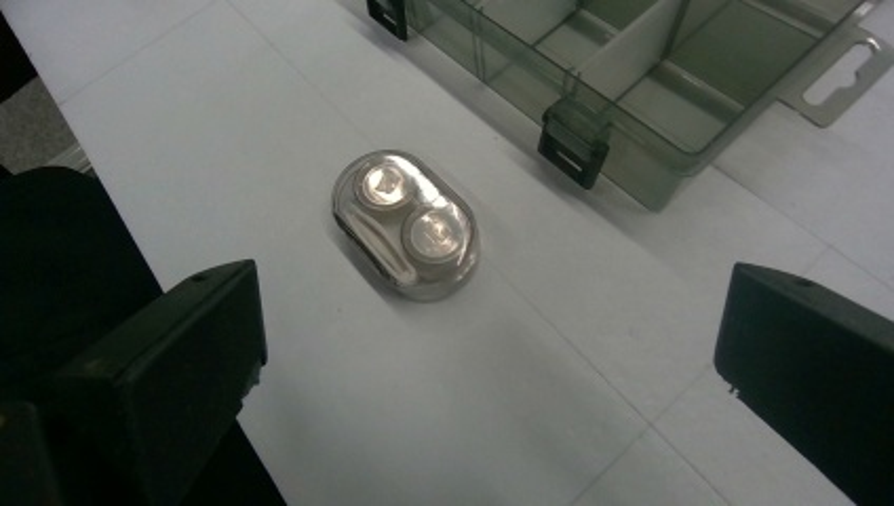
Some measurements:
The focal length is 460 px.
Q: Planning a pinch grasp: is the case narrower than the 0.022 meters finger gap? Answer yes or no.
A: no
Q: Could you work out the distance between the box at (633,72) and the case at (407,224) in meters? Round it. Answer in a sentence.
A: The straight-line distance between the box and the case is 0.11 meters.
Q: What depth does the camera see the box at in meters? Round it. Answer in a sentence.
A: From where the picture was taken, the box is about 0.19 meters away.
